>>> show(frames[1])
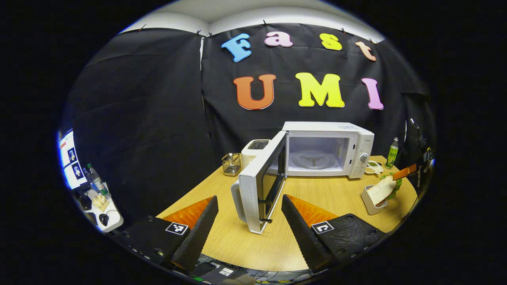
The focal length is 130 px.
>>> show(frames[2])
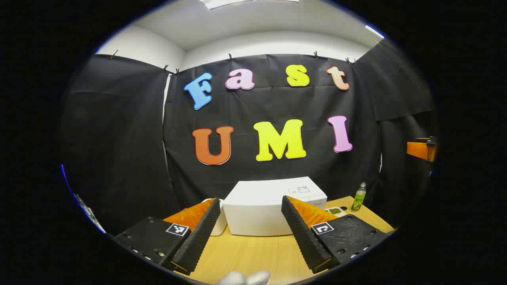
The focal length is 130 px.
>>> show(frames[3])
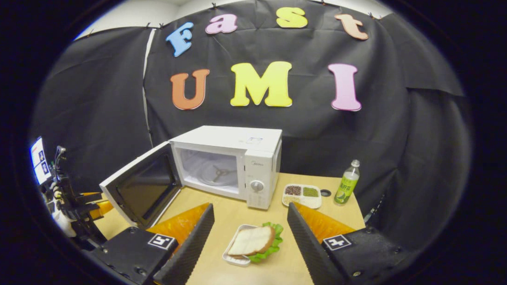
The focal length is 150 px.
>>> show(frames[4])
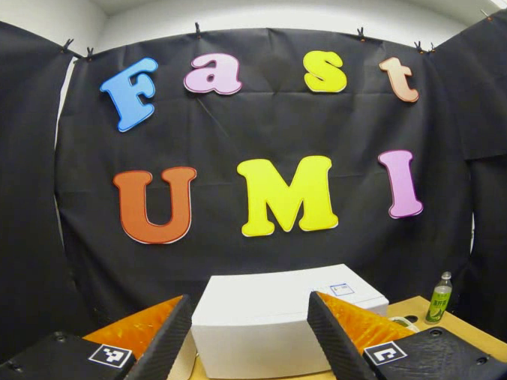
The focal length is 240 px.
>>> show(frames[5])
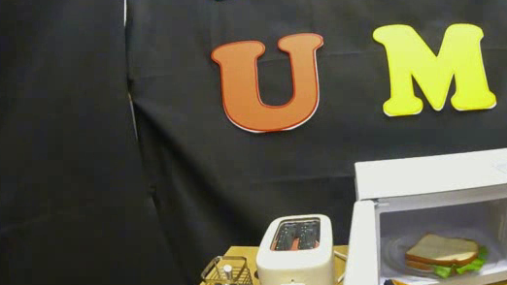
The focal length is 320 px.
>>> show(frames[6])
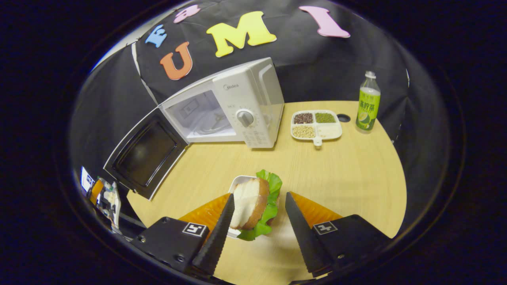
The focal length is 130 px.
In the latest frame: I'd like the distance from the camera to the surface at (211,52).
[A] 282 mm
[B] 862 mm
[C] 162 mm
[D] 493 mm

[D] 493 mm

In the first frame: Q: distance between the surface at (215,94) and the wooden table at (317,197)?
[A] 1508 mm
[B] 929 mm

[B] 929 mm

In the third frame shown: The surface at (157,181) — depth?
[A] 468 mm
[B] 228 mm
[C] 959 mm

[A] 468 mm

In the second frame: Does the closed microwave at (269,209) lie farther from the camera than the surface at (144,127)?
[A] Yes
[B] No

[B] No

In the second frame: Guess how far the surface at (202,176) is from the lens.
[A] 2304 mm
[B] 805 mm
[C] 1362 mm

[B] 805 mm

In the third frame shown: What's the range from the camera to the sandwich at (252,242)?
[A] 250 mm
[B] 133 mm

[A] 250 mm

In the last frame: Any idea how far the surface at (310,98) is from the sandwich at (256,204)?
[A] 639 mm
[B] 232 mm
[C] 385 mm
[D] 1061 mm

[A] 639 mm

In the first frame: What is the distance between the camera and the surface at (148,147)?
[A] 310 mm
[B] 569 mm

[B] 569 mm

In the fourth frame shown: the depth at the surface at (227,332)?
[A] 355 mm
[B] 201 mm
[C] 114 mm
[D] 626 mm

[A] 355 mm

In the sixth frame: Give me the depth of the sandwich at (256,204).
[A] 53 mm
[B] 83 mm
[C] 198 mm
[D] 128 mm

[D] 128 mm

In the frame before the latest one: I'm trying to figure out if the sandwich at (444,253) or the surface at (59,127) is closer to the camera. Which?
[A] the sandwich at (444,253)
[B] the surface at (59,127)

[A] the sandwich at (444,253)

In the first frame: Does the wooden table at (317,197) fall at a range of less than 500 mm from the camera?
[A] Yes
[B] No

[A] Yes

